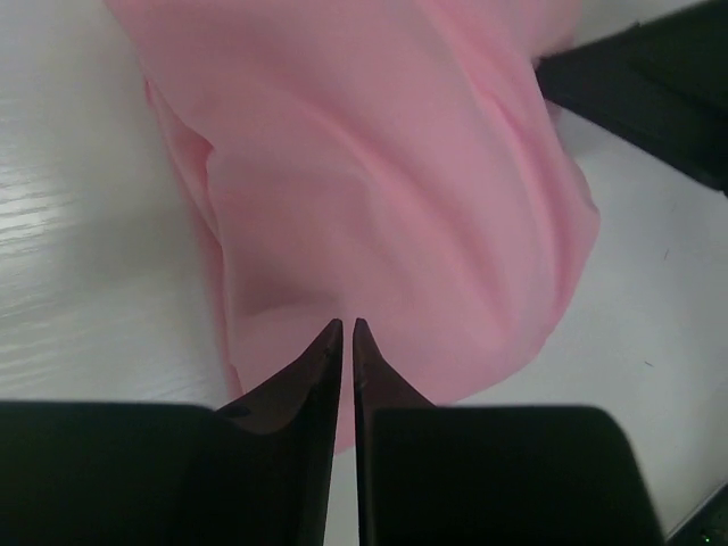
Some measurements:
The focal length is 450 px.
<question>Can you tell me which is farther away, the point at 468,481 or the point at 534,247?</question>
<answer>the point at 534,247</answer>
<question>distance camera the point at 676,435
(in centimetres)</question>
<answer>approx. 44.6 cm</answer>
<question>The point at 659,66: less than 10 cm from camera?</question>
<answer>no</answer>
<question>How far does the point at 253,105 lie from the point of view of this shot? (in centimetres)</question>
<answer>approx. 15.2 cm</answer>
